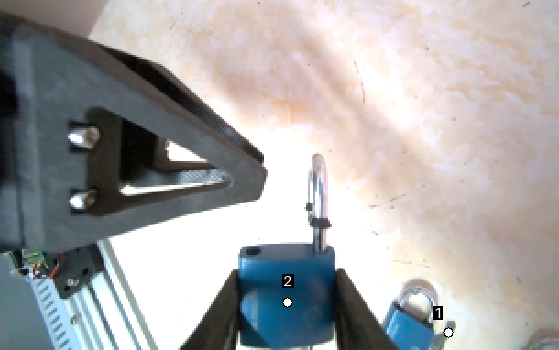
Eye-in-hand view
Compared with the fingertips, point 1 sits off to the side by 15.7 centimetres to the right.
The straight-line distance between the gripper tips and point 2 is 1.1 centimetres.
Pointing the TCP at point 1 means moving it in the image down.
